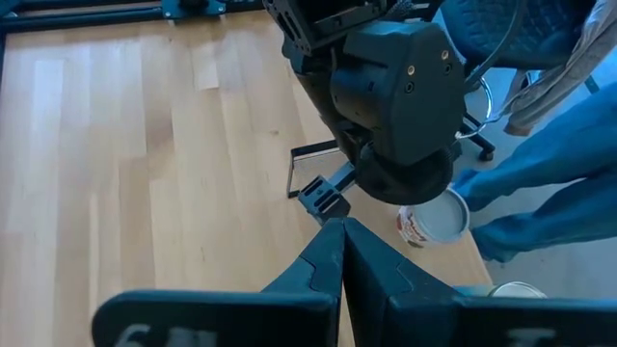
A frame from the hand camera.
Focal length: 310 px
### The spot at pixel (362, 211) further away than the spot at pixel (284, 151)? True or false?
False

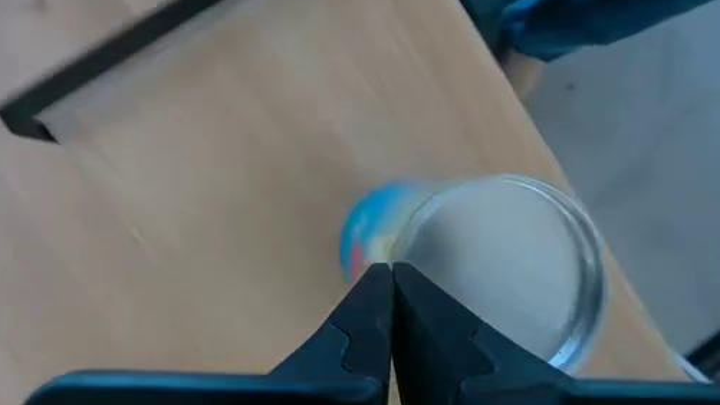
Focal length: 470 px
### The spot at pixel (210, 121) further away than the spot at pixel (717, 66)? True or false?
False

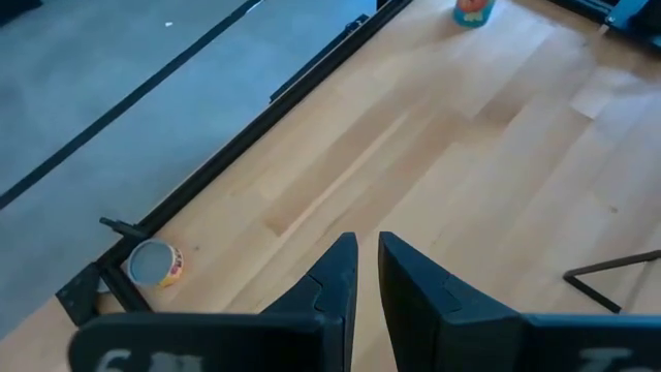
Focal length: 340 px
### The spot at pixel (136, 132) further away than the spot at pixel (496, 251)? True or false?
True

